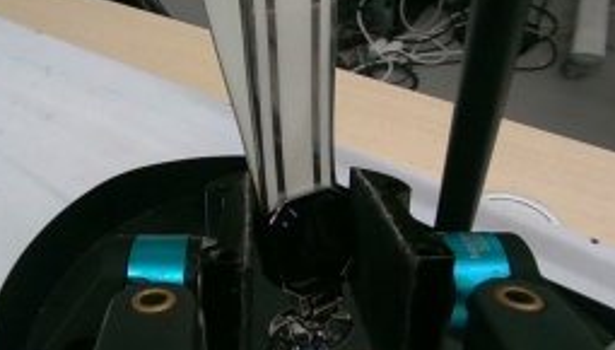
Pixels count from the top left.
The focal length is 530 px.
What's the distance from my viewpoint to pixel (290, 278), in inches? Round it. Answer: 4 in
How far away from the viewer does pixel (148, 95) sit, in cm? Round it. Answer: 33 cm
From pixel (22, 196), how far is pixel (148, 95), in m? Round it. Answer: 0.10 m
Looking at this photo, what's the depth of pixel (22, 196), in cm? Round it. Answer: 27 cm
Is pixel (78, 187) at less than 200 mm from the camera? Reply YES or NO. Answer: NO
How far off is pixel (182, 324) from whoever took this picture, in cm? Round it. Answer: 6 cm
